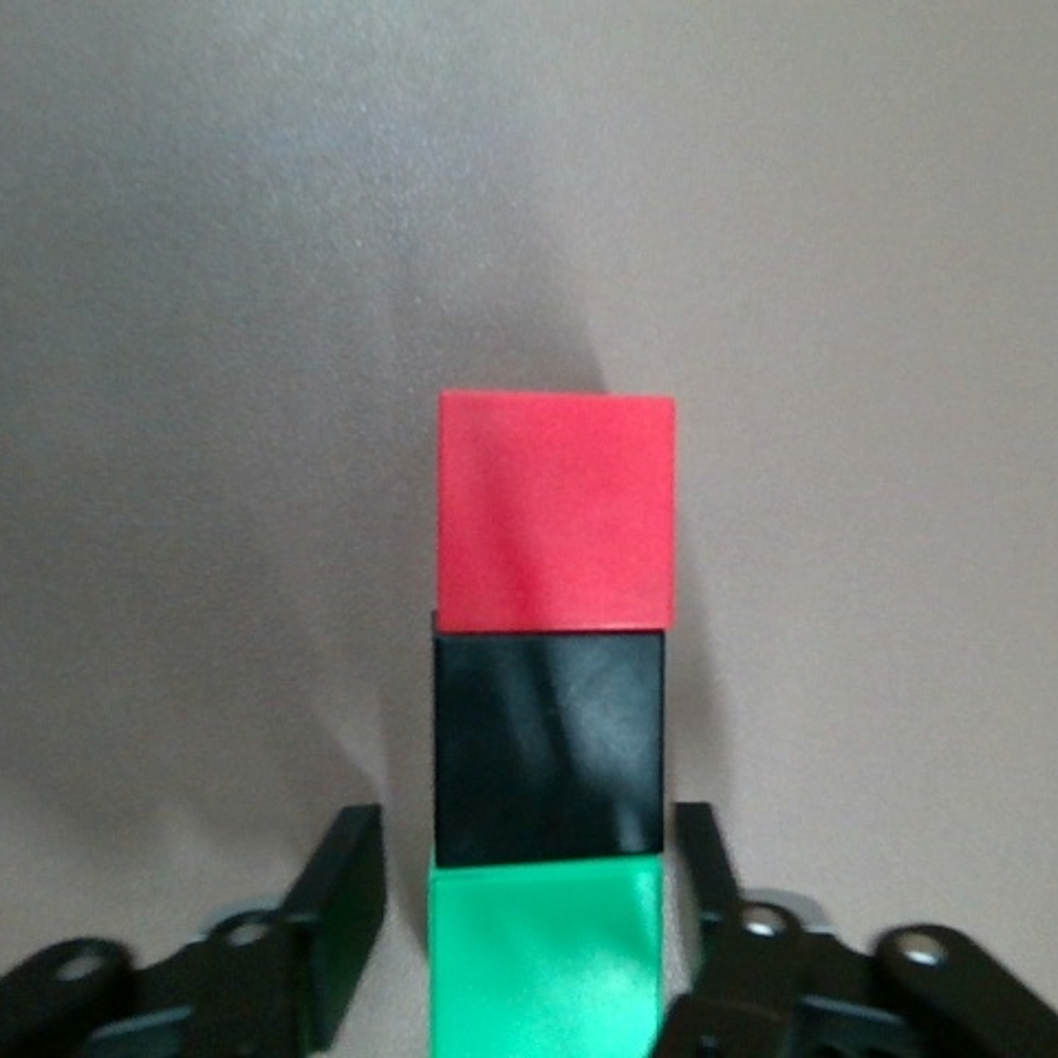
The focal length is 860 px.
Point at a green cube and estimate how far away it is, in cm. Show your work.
Location: (545, 948)
Edge pixels: (430, 956), (660, 956)
Size in the image = 660 - 430 = 230 px
True size ≈ 3.3 cm
Distance from the camera = focal length · true size / size in the image = 860 · 3.3 / 230 = 12.3 cm
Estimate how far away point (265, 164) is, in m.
0.148
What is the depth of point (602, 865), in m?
0.122
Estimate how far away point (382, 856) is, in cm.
15.5
